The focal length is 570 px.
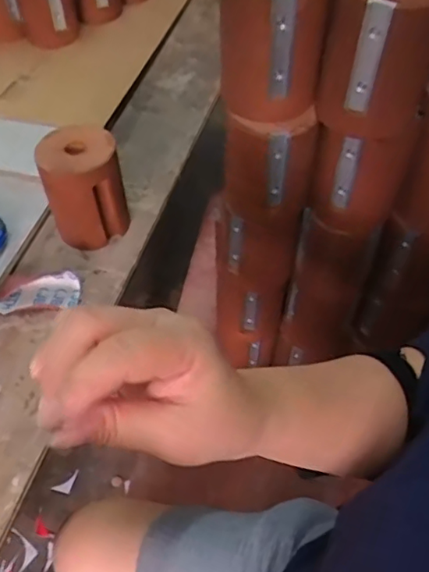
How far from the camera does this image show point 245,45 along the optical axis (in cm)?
44.3

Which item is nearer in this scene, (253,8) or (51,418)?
(51,418)

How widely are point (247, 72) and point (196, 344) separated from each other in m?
0.29

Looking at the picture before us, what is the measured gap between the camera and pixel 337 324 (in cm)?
63.8

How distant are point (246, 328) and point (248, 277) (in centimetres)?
8.3

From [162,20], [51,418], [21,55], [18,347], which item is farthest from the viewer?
[162,20]

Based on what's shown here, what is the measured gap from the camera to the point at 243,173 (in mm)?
510

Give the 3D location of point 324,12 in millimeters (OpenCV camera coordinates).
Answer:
(76, -189, 416)

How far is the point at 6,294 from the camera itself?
1.835 ft

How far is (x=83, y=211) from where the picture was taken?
1.883 ft

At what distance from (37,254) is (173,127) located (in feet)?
0.85

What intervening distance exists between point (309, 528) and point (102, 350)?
0.35m

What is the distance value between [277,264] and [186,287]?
323mm

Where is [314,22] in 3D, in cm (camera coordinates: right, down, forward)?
(7.1, -18.6, 42.3)

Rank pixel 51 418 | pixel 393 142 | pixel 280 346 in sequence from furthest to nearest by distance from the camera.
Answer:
pixel 280 346 > pixel 393 142 > pixel 51 418

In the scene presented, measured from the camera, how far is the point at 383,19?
15.64 inches

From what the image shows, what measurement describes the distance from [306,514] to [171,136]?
1.576 ft

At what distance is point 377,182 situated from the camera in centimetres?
49.4

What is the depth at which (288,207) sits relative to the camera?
534 mm

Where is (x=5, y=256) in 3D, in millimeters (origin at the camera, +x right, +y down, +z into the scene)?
(-211, -29, 571)

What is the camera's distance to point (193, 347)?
238 mm

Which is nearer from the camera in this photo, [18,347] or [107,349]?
[107,349]
